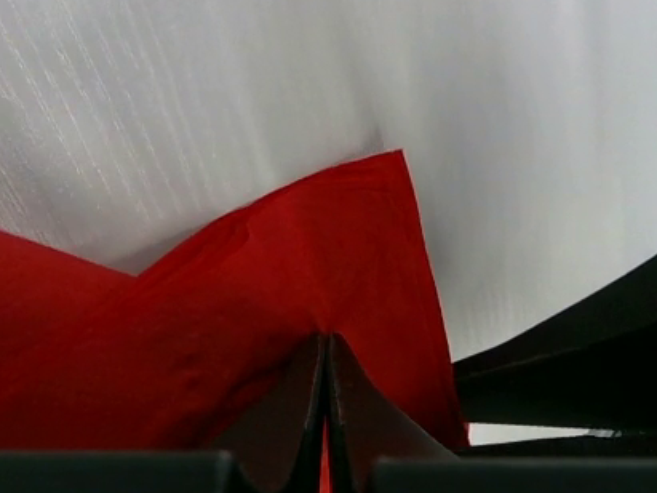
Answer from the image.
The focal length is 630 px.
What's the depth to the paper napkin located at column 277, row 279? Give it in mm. 131 millimetres.
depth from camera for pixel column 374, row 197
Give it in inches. 5.9 inches.
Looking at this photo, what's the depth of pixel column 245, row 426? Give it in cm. 9.1 centimetres.
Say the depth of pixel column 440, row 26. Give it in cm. 16.3 centimetres.
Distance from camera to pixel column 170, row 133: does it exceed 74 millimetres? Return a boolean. True
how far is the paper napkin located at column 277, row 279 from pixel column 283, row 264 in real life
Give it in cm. 0.3 centimetres.
